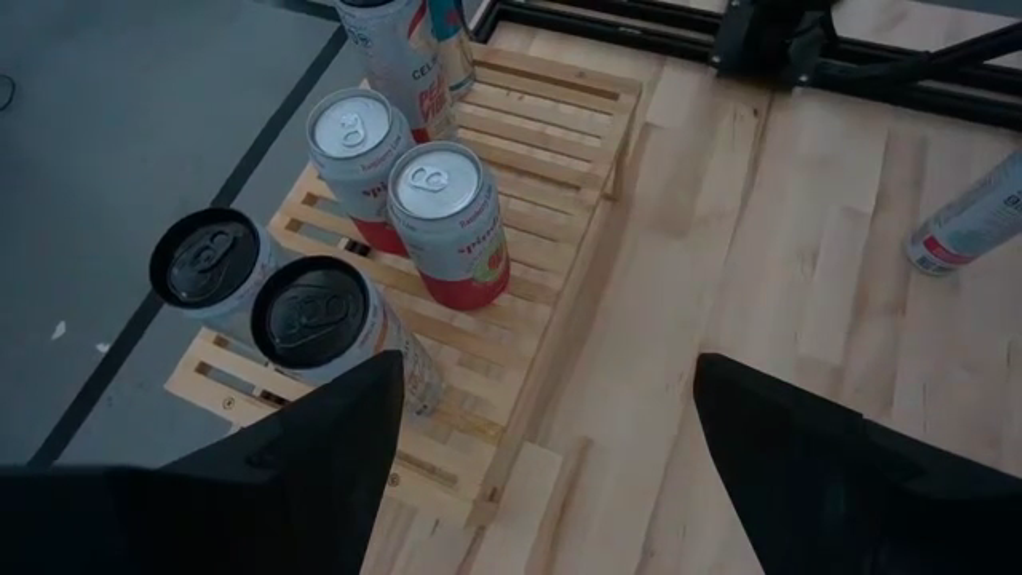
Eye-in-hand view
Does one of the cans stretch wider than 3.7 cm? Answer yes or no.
Yes.

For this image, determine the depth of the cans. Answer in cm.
28.5 cm.

